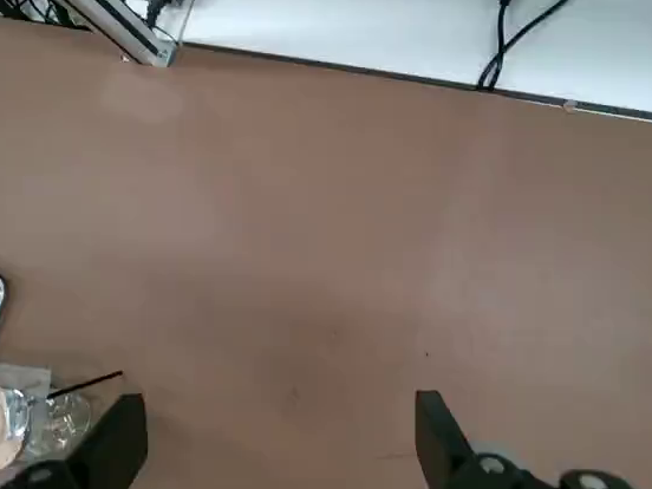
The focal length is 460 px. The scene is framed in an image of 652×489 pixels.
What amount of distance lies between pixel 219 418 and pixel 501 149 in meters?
0.45

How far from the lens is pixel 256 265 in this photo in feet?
1.83

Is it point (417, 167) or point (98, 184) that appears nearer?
point (417, 167)

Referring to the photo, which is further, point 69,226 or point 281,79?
point 69,226

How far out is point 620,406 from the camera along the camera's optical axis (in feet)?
1.51

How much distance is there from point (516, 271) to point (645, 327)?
0.425 feet

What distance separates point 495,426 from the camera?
0.48m

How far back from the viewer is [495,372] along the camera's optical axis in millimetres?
488

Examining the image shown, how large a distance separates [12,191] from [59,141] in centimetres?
10.5

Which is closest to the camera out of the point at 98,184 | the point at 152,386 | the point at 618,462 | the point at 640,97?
the point at 618,462

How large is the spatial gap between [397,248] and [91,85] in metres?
0.50

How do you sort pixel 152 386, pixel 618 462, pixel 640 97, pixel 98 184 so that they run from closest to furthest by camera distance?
pixel 618 462 → pixel 640 97 → pixel 152 386 → pixel 98 184

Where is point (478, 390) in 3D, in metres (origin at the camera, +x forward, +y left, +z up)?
(0.489, -0.161, -0.154)

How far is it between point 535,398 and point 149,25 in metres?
0.68

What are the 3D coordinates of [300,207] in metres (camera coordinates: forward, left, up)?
(0.558, 0.031, 0.046)

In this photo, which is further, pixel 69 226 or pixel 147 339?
pixel 69 226

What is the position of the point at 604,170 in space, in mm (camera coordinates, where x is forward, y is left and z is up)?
(492, -296, 79)

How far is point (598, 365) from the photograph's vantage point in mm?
469

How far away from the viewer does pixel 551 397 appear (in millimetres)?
473

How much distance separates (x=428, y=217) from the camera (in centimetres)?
52.4

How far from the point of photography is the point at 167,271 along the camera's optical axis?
58.4 cm

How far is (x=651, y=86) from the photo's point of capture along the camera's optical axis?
494 millimetres

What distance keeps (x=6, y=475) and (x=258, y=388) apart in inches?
14.57
